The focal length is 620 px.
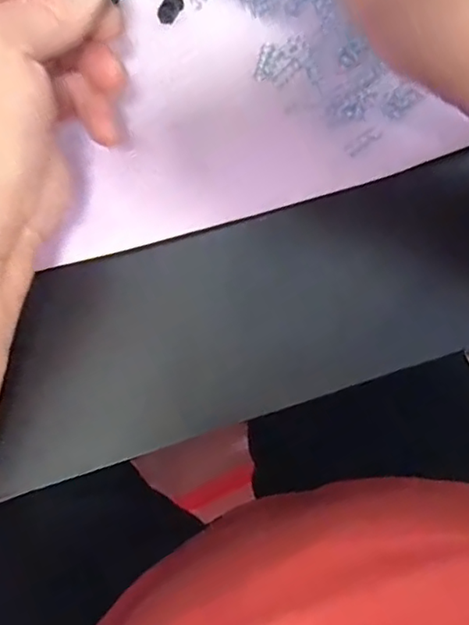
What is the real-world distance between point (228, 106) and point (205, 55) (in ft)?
0.101

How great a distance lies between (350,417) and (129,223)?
249 millimetres

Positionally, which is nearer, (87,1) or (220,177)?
(87,1)

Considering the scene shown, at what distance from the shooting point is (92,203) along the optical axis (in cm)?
29.4

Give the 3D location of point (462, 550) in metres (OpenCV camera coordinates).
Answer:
(0.092, 0.096, 0.257)

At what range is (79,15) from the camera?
0.750 feet

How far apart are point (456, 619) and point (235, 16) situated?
0.289 metres

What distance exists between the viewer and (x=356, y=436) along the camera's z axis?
0.460 metres

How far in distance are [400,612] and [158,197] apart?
0.202 meters

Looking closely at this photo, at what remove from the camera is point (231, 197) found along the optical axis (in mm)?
298

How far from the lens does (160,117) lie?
30.4 cm

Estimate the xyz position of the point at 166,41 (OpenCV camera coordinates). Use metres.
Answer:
(-0.035, -0.137, 0.315)

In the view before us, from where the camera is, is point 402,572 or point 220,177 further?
point 220,177

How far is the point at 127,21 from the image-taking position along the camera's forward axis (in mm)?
314

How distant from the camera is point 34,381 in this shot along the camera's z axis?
0.929 feet

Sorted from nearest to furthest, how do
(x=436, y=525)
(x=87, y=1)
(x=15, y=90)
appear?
(x=15, y=90)
(x=87, y=1)
(x=436, y=525)

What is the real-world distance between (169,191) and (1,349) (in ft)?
0.377

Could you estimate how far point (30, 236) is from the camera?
8.69 inches

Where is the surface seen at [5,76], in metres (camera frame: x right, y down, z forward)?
(-0.073, -0.076, 0.196)

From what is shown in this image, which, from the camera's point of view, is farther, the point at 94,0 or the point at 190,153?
the point at 190,153

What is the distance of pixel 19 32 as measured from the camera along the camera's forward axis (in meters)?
0.207

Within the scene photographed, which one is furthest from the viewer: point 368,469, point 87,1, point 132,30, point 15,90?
point 368,469

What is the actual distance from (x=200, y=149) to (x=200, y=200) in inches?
1.05
